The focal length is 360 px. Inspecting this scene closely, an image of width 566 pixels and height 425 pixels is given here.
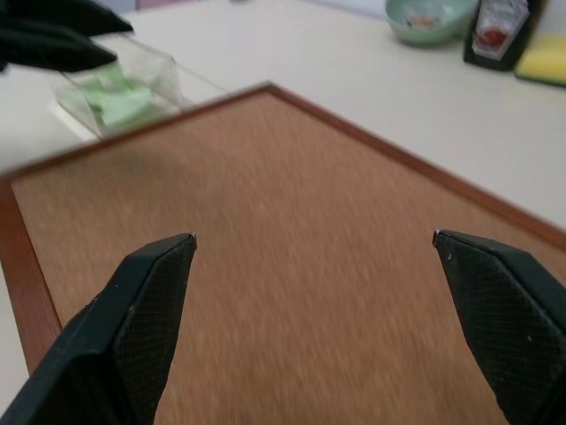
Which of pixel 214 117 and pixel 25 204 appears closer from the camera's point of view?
pixel 25 204

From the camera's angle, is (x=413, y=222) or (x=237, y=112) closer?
(x=413, y=222)

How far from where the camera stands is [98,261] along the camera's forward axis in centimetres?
21.2

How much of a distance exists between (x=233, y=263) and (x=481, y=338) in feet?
0.498

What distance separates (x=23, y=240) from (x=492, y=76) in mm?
533

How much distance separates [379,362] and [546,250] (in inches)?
5.39

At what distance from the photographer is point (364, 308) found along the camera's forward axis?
18.8 centimetres

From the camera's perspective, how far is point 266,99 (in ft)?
1.262

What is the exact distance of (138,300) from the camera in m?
0.064

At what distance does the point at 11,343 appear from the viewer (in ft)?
0.610

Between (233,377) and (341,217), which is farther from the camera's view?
(341,217)

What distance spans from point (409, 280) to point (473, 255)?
12.5 centimetres

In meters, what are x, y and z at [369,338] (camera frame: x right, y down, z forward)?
(0.043, 0.063, 0.176)

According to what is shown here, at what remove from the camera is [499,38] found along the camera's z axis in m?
0.454

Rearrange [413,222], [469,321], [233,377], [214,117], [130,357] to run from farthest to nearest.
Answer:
[214,117] → [413,222] → [233,377] → [469,321] → [130,357]

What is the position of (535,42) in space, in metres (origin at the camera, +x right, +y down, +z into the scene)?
(0.326, -0.219, 0.452)

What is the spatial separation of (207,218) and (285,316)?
3.63 inches

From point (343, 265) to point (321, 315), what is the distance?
0.120ft

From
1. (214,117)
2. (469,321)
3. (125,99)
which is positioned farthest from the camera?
(125,99)

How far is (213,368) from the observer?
164 millimetres

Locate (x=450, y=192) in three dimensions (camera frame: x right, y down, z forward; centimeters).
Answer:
(12.4, -1.5, 26.1)

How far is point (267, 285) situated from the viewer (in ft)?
0.654

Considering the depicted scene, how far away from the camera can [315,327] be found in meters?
0.180
